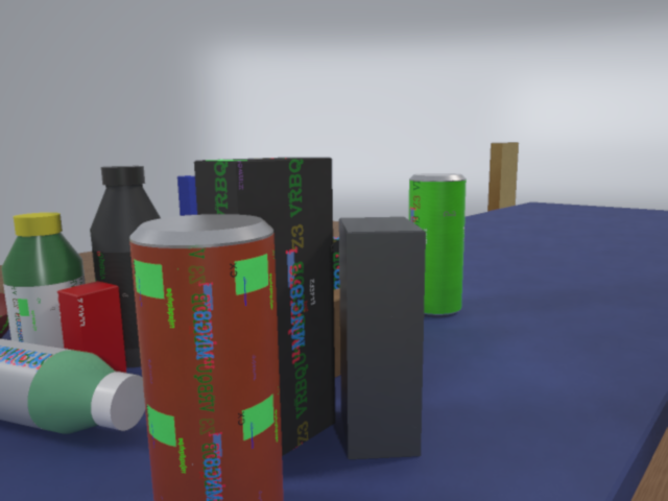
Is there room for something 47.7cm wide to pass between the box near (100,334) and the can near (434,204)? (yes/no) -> No
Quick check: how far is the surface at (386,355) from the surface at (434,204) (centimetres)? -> 23.7
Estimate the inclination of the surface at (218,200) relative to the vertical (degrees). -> 0
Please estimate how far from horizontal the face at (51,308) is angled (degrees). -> 90
